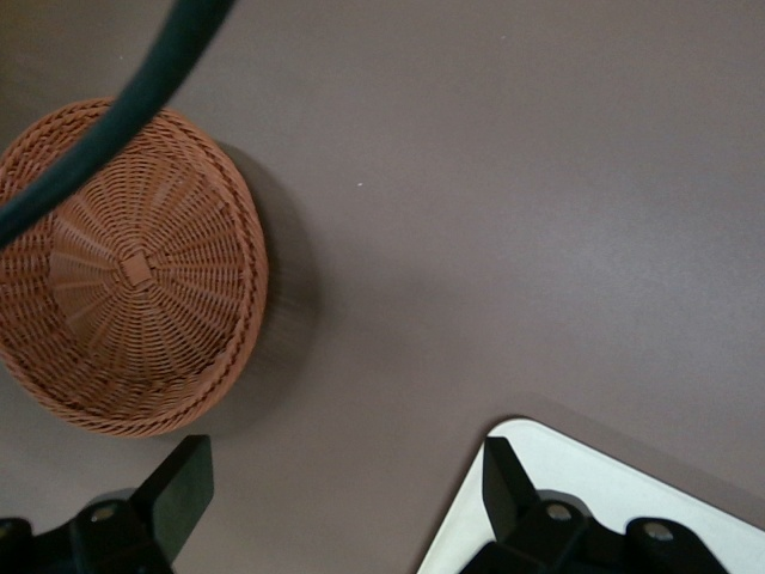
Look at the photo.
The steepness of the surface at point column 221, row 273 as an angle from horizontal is 2°.
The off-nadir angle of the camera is 12°.
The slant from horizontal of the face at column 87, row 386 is 58°.
